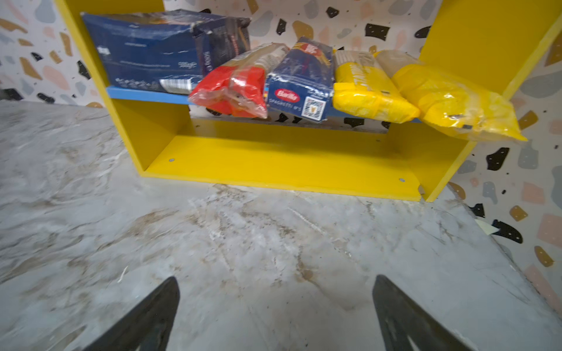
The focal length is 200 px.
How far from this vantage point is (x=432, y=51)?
344mm

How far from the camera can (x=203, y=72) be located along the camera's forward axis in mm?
228

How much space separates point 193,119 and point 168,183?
0.667 feet

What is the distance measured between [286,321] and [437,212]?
0.289m

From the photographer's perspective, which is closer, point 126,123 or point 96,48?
point 96,48

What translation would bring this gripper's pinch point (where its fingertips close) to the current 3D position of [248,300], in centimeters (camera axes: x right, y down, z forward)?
(-2.8, 7.8, 11.9)

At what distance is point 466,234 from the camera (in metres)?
0.289

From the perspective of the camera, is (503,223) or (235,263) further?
(503,223)

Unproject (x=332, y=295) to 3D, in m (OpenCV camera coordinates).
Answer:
(0.064, 0.128, 0.221)

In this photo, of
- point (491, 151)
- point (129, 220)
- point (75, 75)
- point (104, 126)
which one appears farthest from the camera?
point (75, 75)

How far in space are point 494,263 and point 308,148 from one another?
1.026 ft

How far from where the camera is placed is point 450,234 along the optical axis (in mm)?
288

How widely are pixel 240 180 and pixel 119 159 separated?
0.804 ft

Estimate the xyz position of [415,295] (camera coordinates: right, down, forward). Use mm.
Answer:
(159, 130, 225)

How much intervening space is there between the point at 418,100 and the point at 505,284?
238 millimetres

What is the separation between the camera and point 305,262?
24.7 centimetres

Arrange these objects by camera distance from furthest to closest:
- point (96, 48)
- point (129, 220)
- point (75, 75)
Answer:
point (75, 75)
point (129, 220)
point (96, 48)

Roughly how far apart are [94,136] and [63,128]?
0.298ft

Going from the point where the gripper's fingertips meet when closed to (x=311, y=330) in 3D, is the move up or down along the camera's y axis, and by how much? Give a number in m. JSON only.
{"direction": "down", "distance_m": 0.096}

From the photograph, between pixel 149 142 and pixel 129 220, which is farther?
pixel 149 142

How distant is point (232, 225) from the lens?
283 mm

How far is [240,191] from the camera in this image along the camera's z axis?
332 mm

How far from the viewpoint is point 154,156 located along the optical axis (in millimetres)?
362

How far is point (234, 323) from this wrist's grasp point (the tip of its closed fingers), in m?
0.143

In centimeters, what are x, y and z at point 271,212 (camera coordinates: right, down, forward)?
(-0.7, 5.5, 30.2)

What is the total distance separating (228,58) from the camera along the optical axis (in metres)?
0.264

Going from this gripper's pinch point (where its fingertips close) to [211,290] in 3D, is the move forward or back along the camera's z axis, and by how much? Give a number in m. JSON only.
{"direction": "forward", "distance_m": 0.125}
